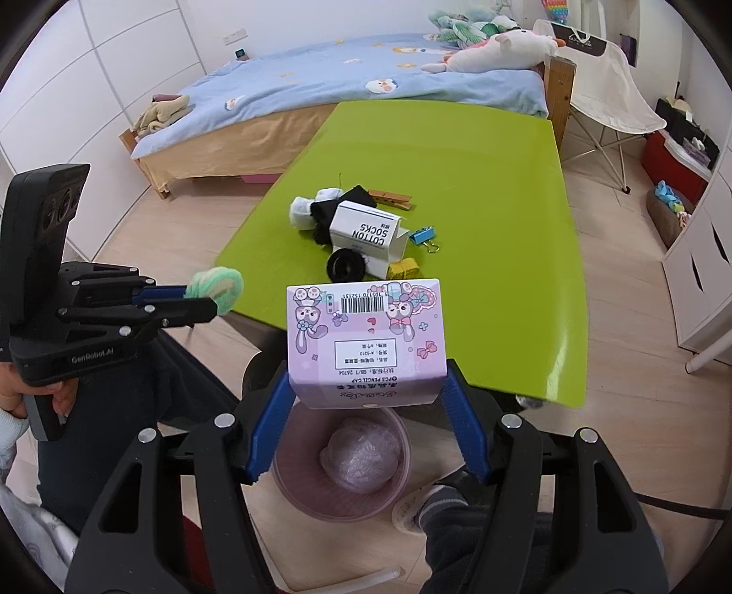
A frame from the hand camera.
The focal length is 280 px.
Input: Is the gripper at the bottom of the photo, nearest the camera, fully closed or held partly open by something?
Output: It is held partly open, with its jaws on either side of a small box.
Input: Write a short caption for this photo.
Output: A gripper holds a small pastel box with cartoon bunnies beside a bright green table in a bedroom.
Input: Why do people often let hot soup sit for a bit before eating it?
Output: They let it cool so that it doesn't burn their mouth.
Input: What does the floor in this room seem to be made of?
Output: Light wood or wood-look planks
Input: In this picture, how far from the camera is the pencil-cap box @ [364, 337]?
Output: It's roughly 0.109 meters from the lens.
